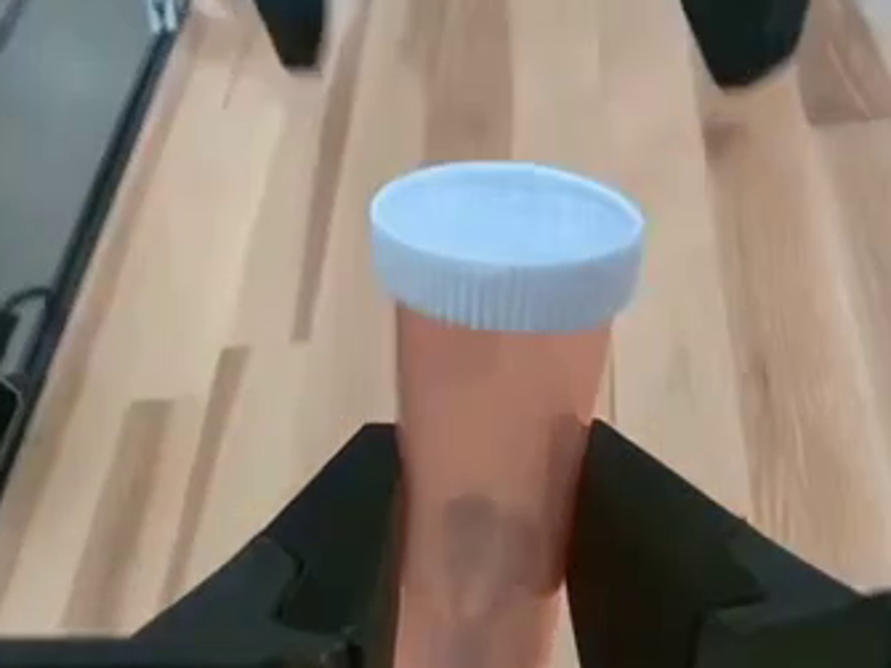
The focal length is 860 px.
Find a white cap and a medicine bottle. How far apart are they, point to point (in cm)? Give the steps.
White cap: pixel (506, 243), depth ≈ 7.4 cm
Medicine bottle: pixel (504, 419), depth ≈ 8.2 cm
Difference across the image ≈ 1.6 cm
Depth difference = 8.2 - 7.4 = 0.8 cm
Distance = √(difference across the image² + depth difference²) = √(1.6² + 0.8²) = 1.8 cm
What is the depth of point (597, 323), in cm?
7.6
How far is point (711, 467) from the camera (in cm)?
29.9
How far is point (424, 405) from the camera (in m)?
0.085
